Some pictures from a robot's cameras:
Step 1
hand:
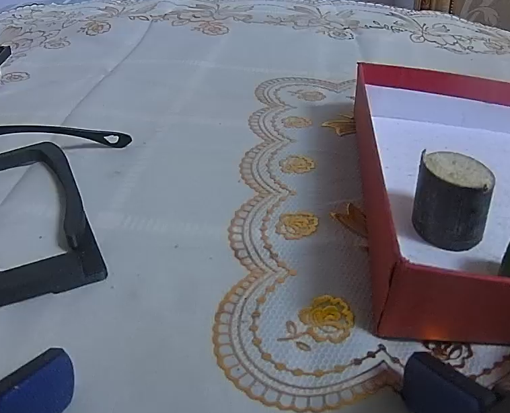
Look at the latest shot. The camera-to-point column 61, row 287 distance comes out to 17.6 cm.
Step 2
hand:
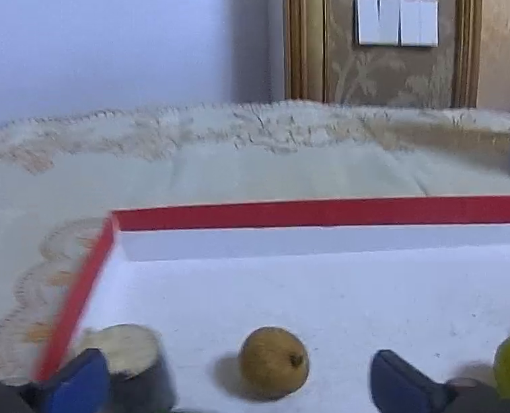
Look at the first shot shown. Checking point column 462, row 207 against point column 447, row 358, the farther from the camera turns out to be point column 462, row 207.
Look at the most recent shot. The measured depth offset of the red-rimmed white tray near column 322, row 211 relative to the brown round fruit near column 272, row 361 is 10.4 cm.
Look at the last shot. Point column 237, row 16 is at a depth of 87.1 cm.
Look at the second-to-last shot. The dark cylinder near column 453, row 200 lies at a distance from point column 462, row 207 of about 0.5 cm.
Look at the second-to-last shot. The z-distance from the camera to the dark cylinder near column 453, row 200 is 18.5 cm.
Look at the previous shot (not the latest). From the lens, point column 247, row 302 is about 17.6 cm away.
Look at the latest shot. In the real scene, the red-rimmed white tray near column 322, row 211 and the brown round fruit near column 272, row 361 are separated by 12.4 cm, point to point.
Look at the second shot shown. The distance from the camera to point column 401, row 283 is 27.1 cm.
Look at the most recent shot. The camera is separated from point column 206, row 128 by 53.9 cm.
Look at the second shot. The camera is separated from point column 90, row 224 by 35.1 cm.
